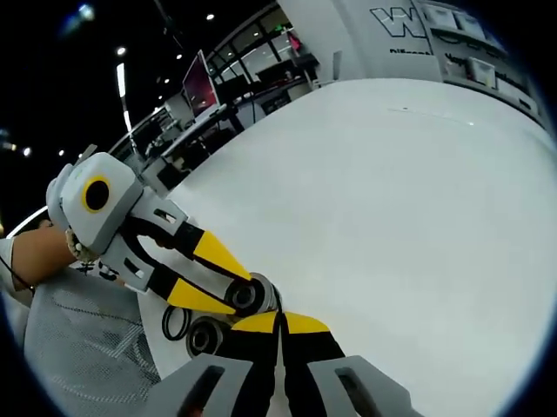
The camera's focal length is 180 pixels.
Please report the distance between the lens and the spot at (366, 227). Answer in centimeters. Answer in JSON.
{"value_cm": 14.3}
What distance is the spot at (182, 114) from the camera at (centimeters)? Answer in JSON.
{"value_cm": 419.2}
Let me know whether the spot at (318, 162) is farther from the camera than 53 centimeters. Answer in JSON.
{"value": false}
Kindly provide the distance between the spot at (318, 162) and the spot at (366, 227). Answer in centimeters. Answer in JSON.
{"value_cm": 13.1}
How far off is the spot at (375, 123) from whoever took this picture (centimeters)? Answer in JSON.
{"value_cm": 26.1}
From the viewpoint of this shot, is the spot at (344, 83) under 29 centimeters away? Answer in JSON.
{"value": false}
